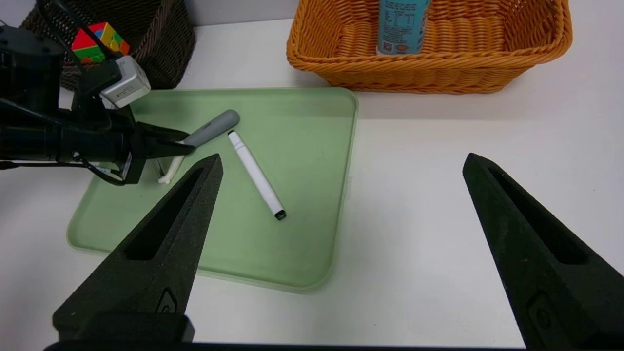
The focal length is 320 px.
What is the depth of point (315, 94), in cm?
45.1
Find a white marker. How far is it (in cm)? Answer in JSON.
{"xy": [252, 167], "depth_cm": 40.6}
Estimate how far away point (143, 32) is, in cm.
60.5
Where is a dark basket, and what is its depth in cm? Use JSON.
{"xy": [154, 38], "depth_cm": 44.5}
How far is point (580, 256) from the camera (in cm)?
7.2
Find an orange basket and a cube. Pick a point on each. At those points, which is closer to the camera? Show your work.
Orange basket: at (490, 37), depth ≈ 41.9 cm
Cube: at (85, 49), depth ≈ 52.4 cm
Comparison: 41.9 < 52.4
Closer: orange basket
